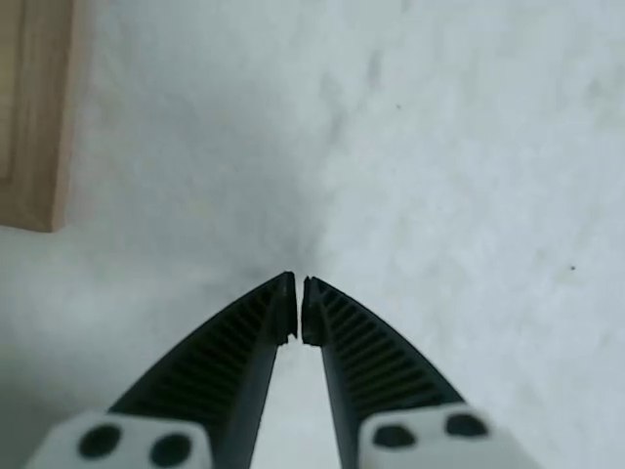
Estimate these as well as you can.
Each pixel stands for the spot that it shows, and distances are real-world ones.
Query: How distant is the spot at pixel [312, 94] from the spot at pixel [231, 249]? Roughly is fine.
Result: 5 cm
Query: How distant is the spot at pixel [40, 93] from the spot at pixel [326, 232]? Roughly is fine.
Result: 8 cm
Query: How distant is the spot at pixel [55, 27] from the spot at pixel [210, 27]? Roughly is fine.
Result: 4 cm
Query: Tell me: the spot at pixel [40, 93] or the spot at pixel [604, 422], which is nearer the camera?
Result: the spot at pixel [40, 93]
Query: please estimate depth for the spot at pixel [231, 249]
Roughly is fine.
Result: 12 cm
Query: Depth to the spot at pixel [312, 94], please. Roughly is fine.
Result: 12 cm
